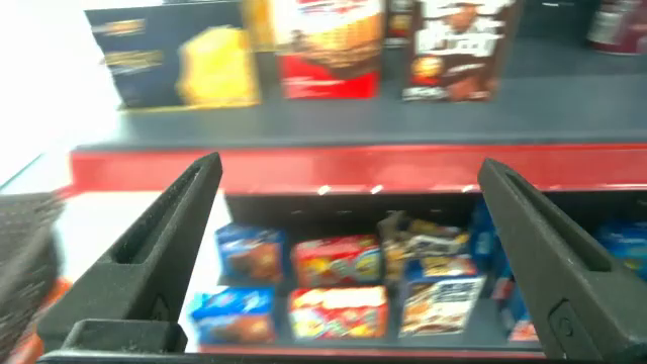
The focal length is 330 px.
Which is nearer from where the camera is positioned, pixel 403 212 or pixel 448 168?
pixel 448 168

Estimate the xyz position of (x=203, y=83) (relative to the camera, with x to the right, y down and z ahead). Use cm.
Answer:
(-12.3, -11.0, 34.6)

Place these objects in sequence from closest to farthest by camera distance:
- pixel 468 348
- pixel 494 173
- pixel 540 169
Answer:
pixel 494 173 → pixel 540 169 → pixel 468 348

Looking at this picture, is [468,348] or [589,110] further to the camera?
[468,348]

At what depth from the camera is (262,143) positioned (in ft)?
0.99

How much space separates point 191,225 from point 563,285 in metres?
0.10

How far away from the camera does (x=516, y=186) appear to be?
10.6 centimetres

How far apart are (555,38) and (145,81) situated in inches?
22.02

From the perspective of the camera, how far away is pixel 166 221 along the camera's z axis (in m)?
0.09

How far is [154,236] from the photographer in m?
0.09

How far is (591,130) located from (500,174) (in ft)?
0.87

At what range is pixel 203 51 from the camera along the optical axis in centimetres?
32.7

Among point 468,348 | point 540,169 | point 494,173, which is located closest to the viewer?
point 494,173

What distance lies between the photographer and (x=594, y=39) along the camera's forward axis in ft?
1.43

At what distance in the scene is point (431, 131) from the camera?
0.30 m

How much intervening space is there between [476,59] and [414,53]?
0.06 m

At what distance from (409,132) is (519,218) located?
8.44 inches

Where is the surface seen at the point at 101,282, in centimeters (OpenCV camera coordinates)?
(-4.8, 2.1, 7.2)

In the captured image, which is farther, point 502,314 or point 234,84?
point 502,314

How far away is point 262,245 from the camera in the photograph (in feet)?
1.96

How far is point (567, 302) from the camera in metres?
0.08

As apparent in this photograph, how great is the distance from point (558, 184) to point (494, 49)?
0.14 m

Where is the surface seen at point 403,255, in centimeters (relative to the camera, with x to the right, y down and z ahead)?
(13.9, 11.4, 55.6)
